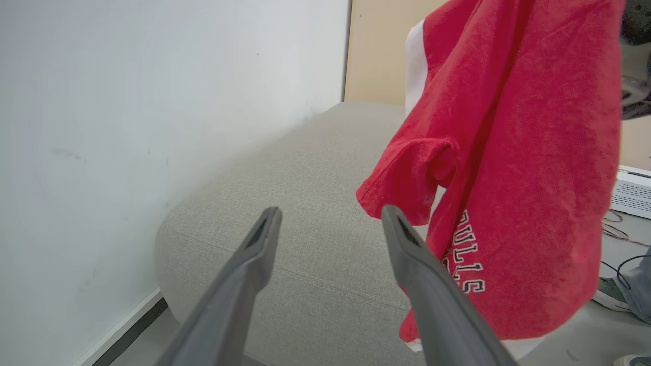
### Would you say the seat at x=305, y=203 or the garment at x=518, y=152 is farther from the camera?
That would be the seat.

